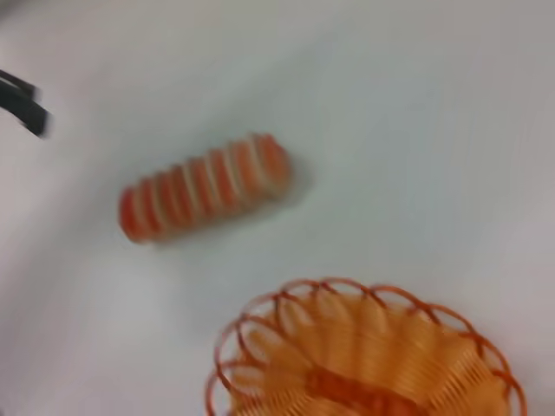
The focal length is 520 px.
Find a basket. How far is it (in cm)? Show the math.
Position in the image: (364, 355)
Edge pixels: (218, 347), (495, 347)
Apparent span = 495 − 218 = 277 px
Actual span ≈ 18.6 cm
Depth = focal length × actual span / apparent span = 520 × 18.6 / 277 = 34.9 cm
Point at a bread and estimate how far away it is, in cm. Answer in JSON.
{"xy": [205, 198], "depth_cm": 40.6}
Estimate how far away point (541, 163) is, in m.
0.36
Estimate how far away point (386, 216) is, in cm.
38.3
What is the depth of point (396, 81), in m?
0.44
